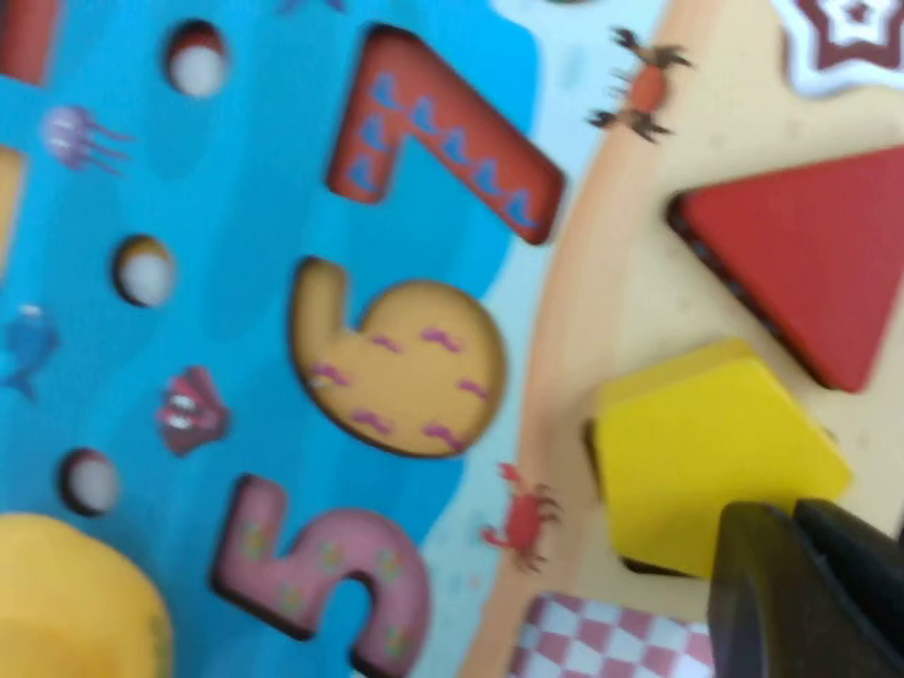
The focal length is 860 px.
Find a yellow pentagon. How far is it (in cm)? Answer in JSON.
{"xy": [701, 431], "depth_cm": 11.9}
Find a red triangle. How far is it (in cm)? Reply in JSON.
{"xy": [808, 236], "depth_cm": 11.9}
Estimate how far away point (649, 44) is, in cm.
12.6
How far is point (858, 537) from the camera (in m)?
0.101
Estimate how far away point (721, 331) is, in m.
0.127
